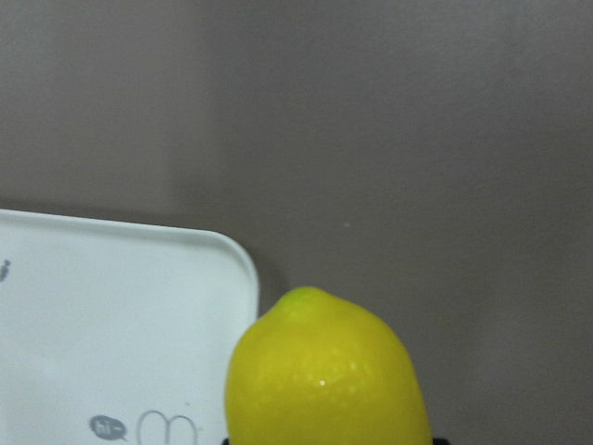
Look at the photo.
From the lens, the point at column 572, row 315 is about 0.226 m away.
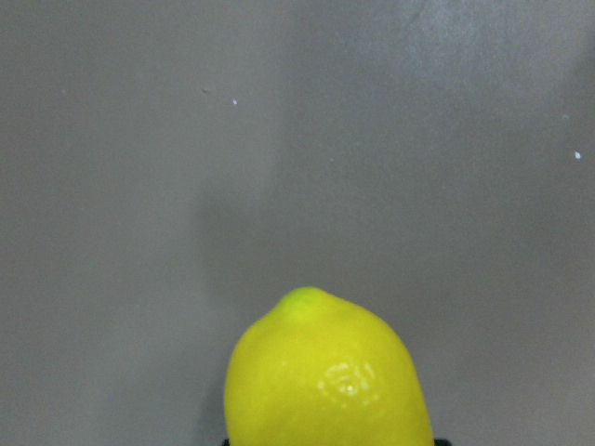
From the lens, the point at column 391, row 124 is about 0.208 m away.
